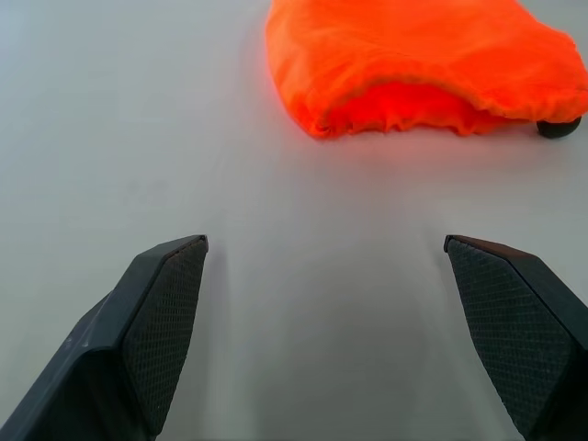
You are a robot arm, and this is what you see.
### I'm checking: point (556, 401) further than 2.6 centimeters from the camera? Yes or no?
Yes

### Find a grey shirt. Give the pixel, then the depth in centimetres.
No grey shirt in view, so I can't say.

### Give the pixel coordinates of the pouch.
(418, 65)

